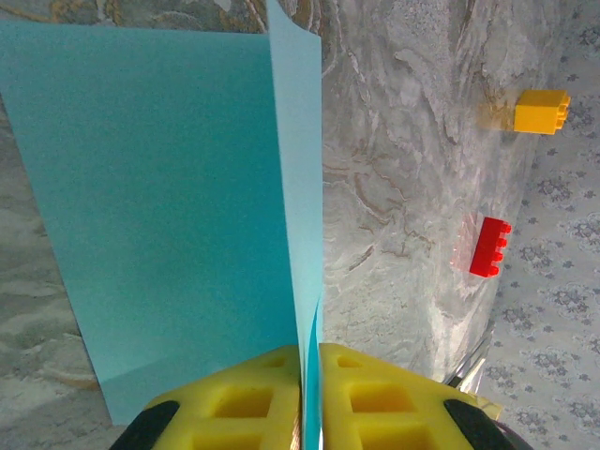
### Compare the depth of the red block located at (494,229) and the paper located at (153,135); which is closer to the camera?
The paper

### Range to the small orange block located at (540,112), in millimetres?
~368 millimetres

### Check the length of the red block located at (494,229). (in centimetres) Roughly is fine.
~6 centimetres

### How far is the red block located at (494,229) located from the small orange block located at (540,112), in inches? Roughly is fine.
~5 inches

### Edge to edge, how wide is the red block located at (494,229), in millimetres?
~26 millimetres

